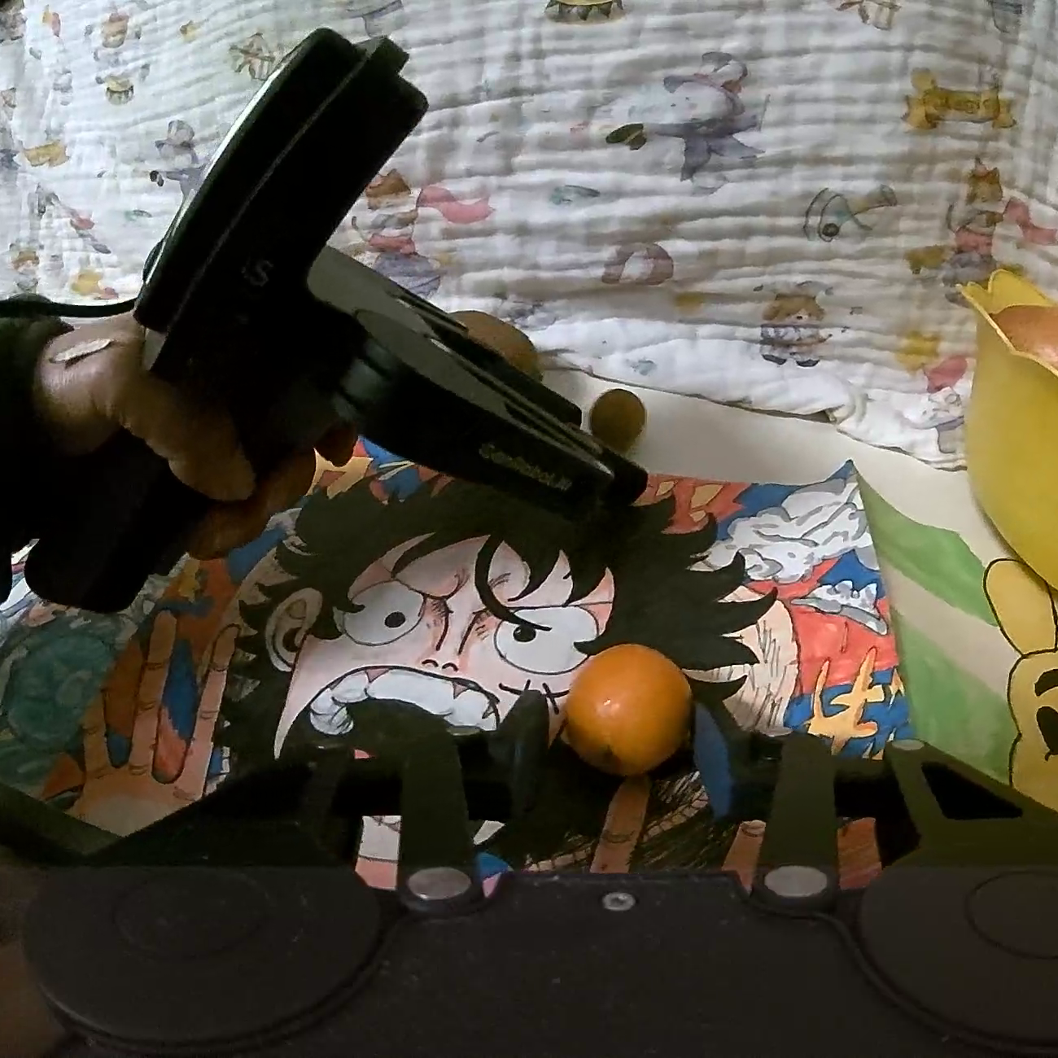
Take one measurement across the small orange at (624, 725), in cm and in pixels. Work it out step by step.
True size ≈ 3.5 cm
Endpoints: (608, 774), (650, 648)
Apparent size = √((650 − 608)² + (774 − 648)²) = 133 px
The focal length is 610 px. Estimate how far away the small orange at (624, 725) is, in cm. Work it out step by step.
Distance from the camera = focal length × true size / apparent size = 610 × 3.5 / 133 = 16.1 cm
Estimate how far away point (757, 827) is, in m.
0.140
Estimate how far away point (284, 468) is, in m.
0.159
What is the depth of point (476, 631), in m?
0.193
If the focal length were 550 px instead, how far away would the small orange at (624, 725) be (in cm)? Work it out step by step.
Distance from the camera = focal length × true size / apparent size = 550 × 3.5 / 133 = 14.5 cm
